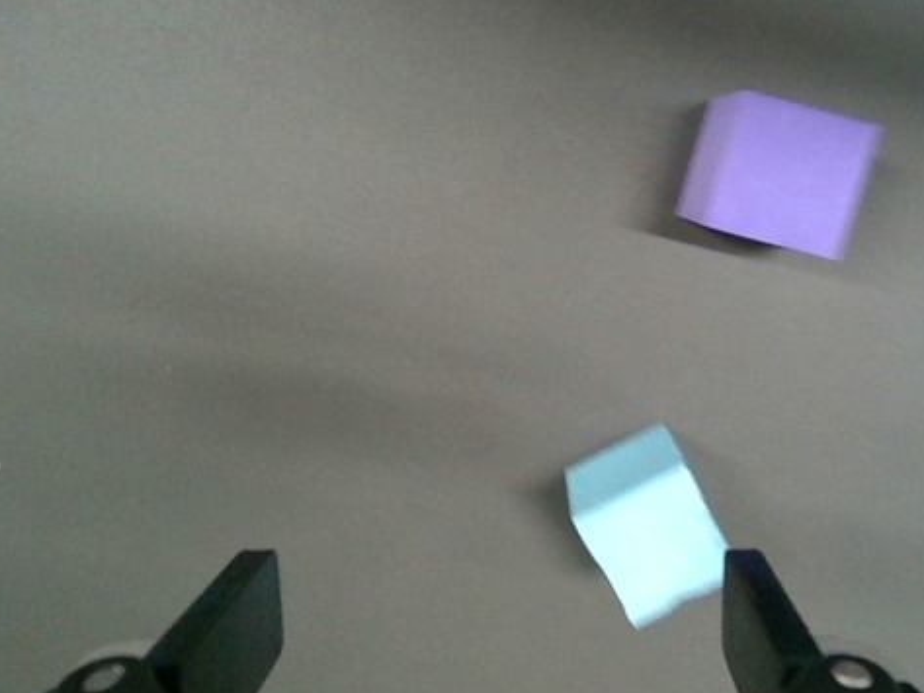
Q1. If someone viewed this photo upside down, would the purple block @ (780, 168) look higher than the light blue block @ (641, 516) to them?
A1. no

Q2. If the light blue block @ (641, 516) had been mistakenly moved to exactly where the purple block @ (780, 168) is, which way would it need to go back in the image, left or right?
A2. left

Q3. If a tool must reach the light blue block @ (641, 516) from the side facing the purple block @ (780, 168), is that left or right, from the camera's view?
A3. right

